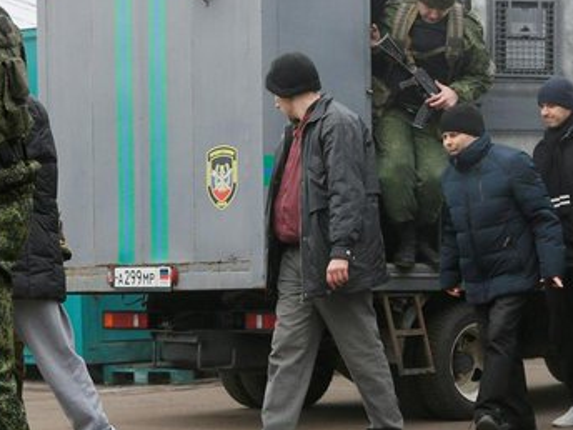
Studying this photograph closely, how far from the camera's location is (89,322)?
13716 millimetres

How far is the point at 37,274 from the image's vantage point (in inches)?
271

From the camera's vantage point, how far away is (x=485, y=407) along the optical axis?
27.9 feet

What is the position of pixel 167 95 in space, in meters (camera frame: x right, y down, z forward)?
(-0.69, -0.69, 9.76)

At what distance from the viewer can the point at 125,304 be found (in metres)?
11.9

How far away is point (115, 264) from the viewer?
1009 cm

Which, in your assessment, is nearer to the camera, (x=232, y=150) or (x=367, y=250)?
(x=367, y=250)

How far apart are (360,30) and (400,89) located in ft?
1.68

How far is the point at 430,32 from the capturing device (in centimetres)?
1000

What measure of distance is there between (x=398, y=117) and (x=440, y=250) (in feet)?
3.63

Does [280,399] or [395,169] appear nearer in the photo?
[280,399]

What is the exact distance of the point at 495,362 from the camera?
8.56 meters

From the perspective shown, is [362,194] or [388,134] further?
[388,134]

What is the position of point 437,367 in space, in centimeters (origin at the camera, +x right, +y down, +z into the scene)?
(88, 89, 980)

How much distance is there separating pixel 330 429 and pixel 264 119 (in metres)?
1.91

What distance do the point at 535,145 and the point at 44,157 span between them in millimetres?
4243

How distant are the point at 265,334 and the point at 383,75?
5.65 feet

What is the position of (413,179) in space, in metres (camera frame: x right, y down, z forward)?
(0.75, -0.21, 9.87)

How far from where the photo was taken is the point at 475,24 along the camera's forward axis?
1008cm

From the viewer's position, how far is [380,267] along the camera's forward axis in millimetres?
7795

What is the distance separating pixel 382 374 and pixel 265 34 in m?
2.20
